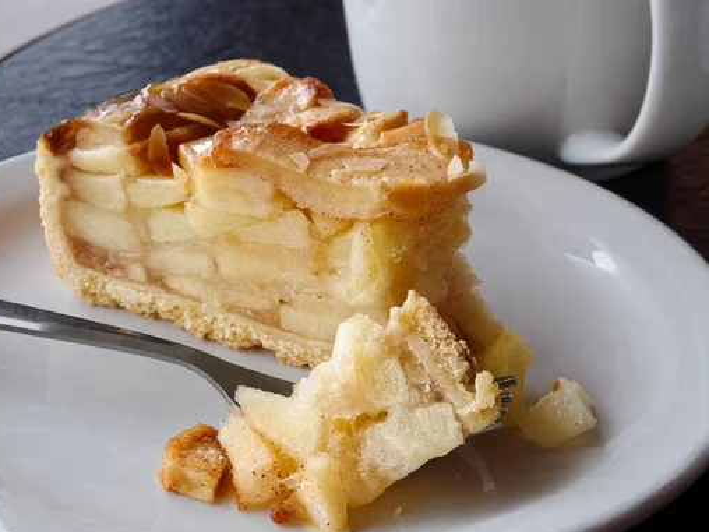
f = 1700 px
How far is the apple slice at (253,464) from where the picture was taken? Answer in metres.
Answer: The apple slice at (253,464) sits 0.347 m from the camera.
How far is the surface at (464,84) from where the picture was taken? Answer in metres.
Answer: The surface at (464,84) sits 0.463 m from the camera.
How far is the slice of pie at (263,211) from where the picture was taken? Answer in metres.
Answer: The slice of pie at (263,211) sits 0.397 m from the camera.
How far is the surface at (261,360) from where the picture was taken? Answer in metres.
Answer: The surface at (261,360) sits 0.413 m from the camera.
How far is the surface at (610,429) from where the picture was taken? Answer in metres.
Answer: The surface at (610,429) sits 0.360 m from the camera.
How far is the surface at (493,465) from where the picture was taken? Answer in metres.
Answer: The surface at (493,465) sits 0.354 m from the camera.
